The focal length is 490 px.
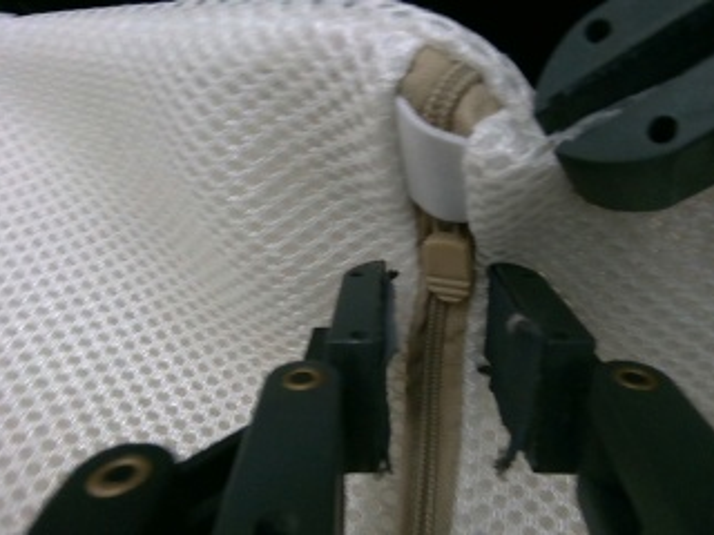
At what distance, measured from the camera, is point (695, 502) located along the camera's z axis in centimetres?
4.7

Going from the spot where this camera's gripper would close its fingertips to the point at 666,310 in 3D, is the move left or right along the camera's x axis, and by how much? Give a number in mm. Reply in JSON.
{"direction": "right", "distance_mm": 50}

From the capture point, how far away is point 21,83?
18.7 centimetres

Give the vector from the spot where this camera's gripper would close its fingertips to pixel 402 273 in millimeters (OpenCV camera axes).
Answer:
(-7, -6, 18)

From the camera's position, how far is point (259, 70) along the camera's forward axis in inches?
4.90

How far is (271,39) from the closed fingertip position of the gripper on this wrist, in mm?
76

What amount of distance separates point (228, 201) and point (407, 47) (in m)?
0.071

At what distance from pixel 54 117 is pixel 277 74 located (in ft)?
0.359

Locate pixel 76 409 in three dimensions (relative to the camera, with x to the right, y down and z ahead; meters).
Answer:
(-0.089, 0.045, 0.162)

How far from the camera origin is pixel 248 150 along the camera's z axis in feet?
0.447

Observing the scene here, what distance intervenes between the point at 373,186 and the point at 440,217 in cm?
2.0

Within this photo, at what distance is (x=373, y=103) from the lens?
0.352ft

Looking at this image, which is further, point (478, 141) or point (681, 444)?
point (478, 141)

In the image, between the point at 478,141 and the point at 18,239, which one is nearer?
the point at 478,141

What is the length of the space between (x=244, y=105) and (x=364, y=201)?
0.042 m

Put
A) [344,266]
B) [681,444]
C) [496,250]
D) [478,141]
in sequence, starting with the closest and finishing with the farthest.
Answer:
[681,444]
[478,141]
[496,250]
[344,266]

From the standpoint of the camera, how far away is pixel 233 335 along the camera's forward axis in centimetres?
17.0

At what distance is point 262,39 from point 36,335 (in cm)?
12.7

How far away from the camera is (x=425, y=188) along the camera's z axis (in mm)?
111

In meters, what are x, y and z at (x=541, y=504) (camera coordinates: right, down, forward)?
(0.042, 0.054, 0.107)

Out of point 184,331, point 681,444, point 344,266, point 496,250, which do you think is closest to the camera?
point 681,444

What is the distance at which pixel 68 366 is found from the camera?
0.170 m

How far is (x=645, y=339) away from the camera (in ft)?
0.361

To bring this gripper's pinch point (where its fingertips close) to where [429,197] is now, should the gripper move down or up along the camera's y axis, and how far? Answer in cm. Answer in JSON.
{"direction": "up", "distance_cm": 2.4}

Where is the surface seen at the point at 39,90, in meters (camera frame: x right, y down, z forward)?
(-0.114, -0.064, 0.185)

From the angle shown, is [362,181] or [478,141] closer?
[478,141]

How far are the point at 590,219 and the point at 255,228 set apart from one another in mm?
93
